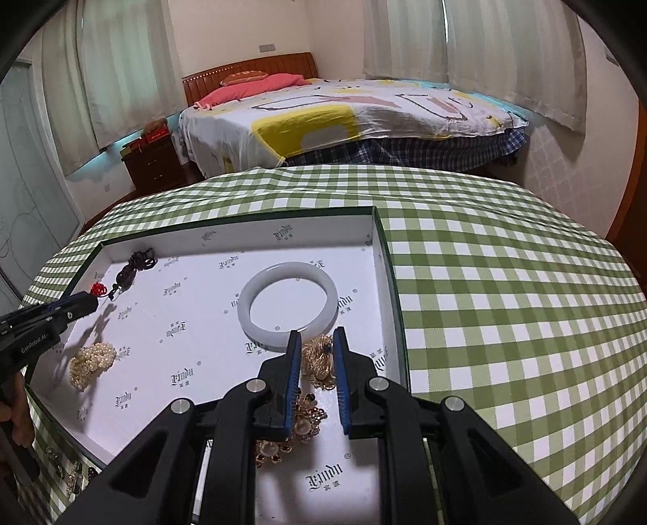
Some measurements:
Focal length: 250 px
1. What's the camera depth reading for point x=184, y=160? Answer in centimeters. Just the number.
185.3
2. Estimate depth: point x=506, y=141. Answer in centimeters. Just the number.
76.6
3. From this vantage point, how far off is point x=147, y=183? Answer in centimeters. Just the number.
161.7
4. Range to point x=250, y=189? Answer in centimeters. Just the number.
34.0
